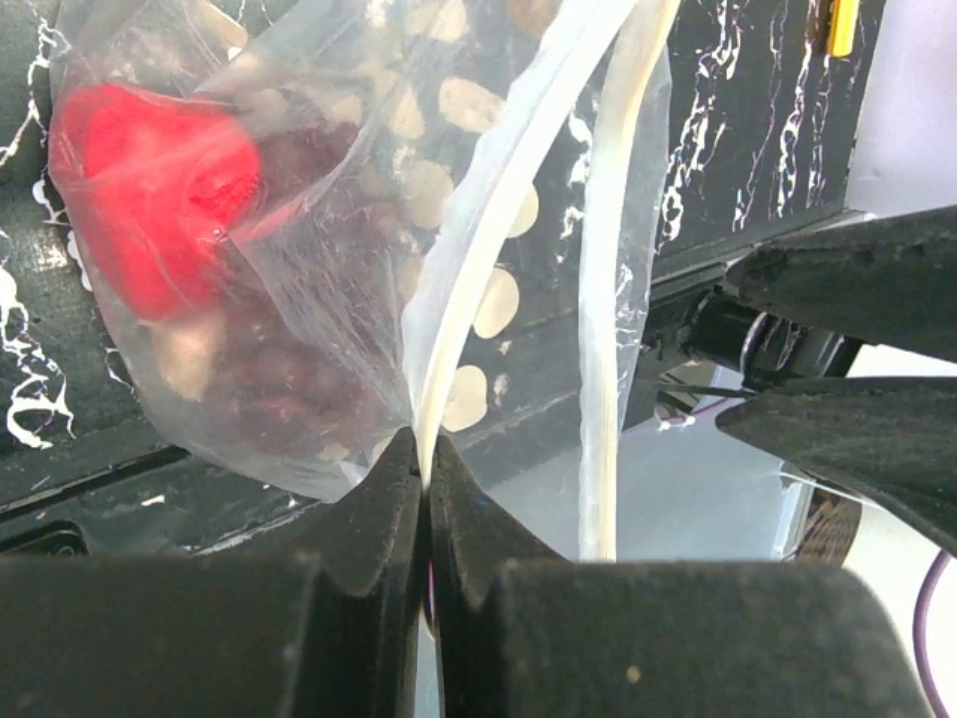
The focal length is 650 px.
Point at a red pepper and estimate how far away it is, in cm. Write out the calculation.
Pixel: (153, 153)
Edge pixels: (60, 189), (235, 222)
Apparent size = √((235 − 60)² + (222 − 189)²) = 178 px
Actual size ≈ 7.1 cm
Distance = focal length × actual size ÷ apparent size = 650 × 7.1 ÷ 178 = 25.9 cm
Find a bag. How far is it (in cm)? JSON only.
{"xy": [359, 111], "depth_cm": 32.0}
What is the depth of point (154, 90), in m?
0.263
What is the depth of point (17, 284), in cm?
27.5
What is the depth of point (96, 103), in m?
0.248
